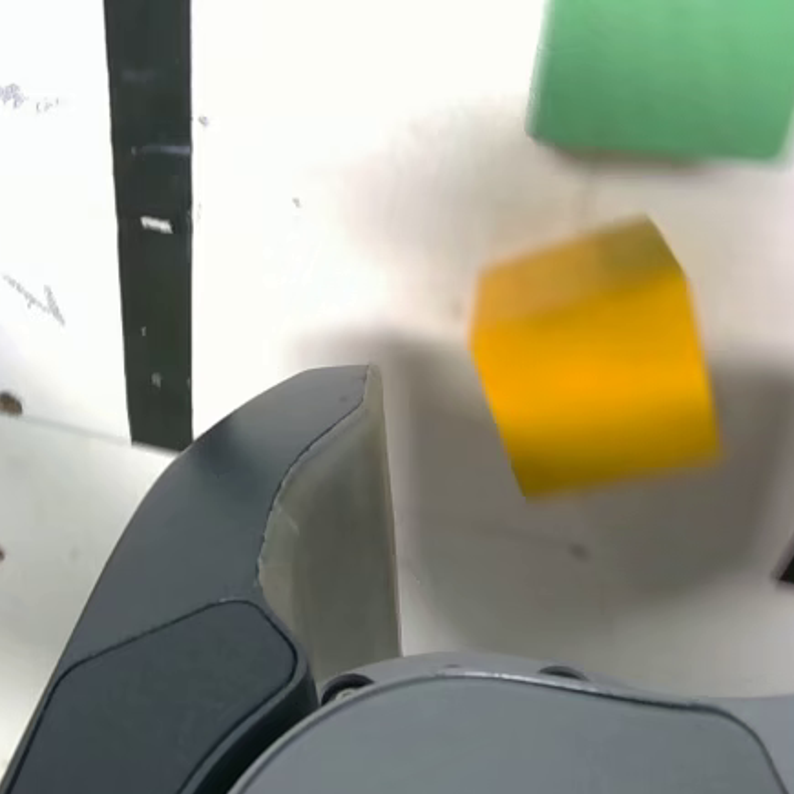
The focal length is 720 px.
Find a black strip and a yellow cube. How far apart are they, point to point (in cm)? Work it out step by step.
Black strip: at (146, 154), depth ≈ 16.8 cm
Yellow cube: at (585, 345), depth ≈ 13.1 cm
Difference in the image plane ≈ 10.6 cm
Depth difference = 16.8 - 13.1 = 3.7 cm
Total distance = √(difference in the image plane² + depth difference²) = √(10.6² + 3.7²) = 11.2 cm
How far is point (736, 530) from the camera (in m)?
0.19
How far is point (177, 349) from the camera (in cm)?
19.5
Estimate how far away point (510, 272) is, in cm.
15.8
